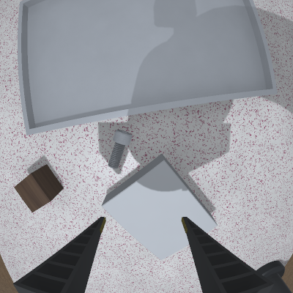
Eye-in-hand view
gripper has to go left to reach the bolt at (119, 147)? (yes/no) Yes
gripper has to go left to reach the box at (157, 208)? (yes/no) No
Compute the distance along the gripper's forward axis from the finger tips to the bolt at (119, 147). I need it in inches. 2.0 in
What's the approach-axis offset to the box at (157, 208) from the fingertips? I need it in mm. 39 mm
